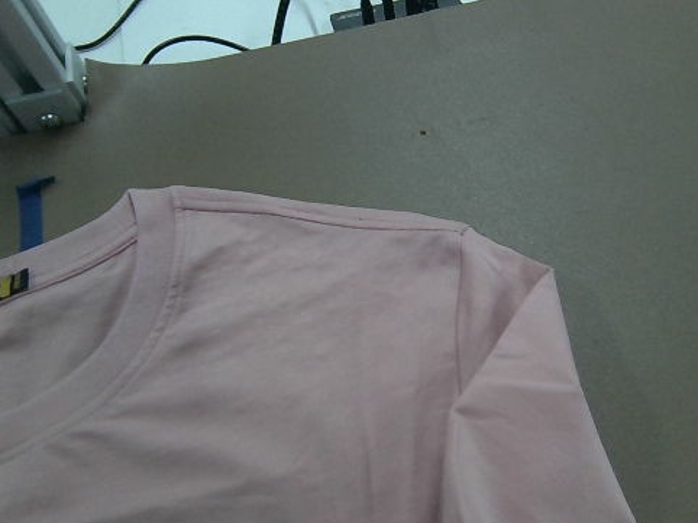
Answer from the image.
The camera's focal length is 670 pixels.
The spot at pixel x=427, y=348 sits 0.268 m from the camera.
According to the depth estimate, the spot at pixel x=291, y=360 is 0.273 m from the camera.
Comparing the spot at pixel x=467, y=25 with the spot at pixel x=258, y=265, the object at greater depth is the spot at pixel x=467, y=25.
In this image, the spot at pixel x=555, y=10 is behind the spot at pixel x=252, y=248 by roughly 0.054 m.
